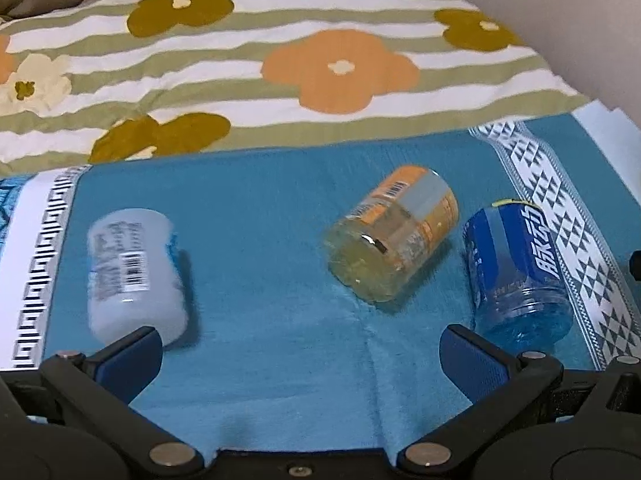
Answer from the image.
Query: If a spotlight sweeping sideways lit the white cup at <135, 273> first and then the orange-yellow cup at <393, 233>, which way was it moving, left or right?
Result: Right.
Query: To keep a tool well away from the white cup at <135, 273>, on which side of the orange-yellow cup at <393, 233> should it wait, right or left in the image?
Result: Right.
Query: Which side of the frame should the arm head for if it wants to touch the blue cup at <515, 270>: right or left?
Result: Right.
